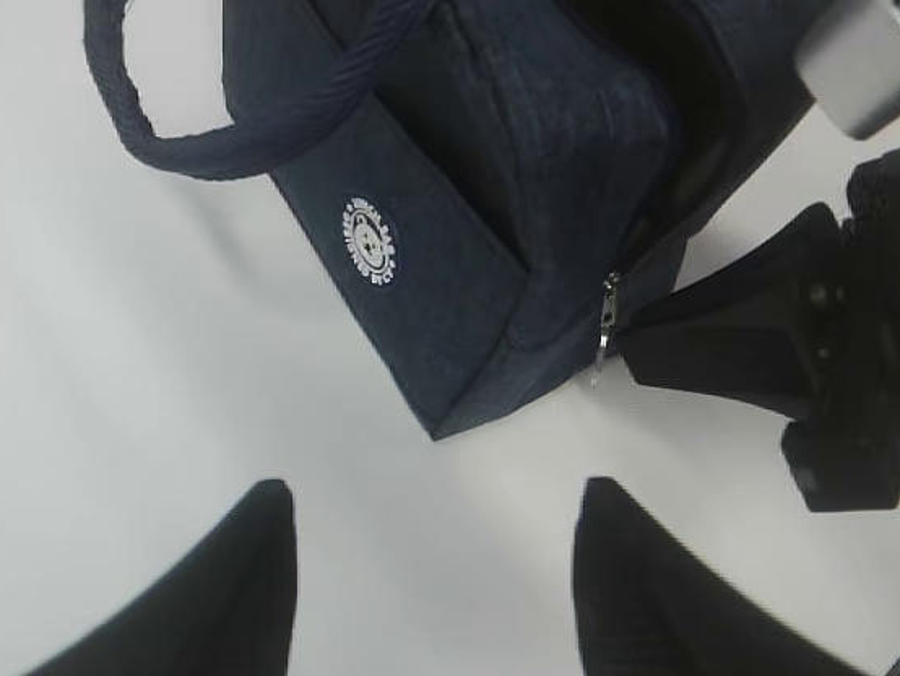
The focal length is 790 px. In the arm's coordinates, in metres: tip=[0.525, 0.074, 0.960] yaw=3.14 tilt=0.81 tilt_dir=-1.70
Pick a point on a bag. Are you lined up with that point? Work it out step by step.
Bag: at (454, 174)
Where the gripper would land, going straight down: (362, 638)
Gap right in the image ≈ 0.011 m
Gap up in the image ≈ 0.104 m
Image right, in the arm's axes = (cos(yaw), sin(yaw)) = (cos(3.14), sin(3.14)) = (-1.000, 0.002)
Image up, in the arm's axes = (-sin(yaw), cos(yaw)) = (-0.002, -1.000)
Move = gap right × image right + gap up × image up = 0.011 × (-1.000, 0.002) + 0.104 × (-0.002, -1.000) = (-0.011, -0.104) m
Goal = tip + move = (0.525, 0.074) + (-0.011, -0.104) = (0.514, -0.030) m
Distance to move = √((-0.011)² + (-0.104)²) = 0.105 m
Lined up (within 0.02 m)? 0.105 ≥ 0.02, so no
